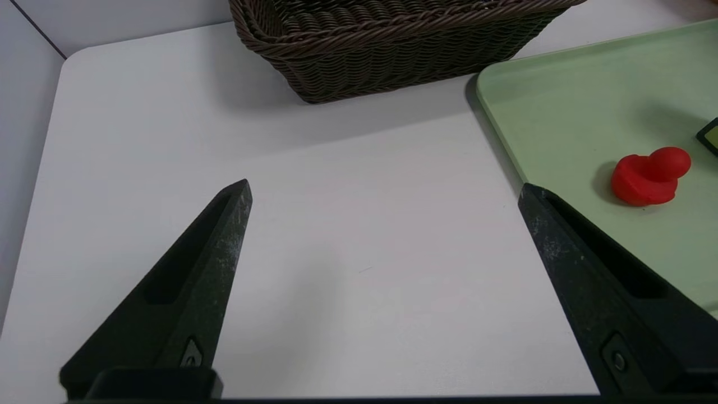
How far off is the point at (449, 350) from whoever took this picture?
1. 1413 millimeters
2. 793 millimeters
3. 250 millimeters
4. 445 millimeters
3. 250 millimeters
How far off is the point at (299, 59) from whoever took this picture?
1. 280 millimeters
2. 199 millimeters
1. 280 millimeters
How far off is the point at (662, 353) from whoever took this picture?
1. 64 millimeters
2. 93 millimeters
1. 64 millimeters
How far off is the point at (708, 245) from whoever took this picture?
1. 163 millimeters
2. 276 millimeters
2. 276 millimeters
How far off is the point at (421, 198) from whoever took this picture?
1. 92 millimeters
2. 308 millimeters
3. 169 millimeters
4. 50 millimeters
2. 308 millimeters
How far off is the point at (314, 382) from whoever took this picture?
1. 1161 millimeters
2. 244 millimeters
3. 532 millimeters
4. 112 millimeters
2. 244 millimeters
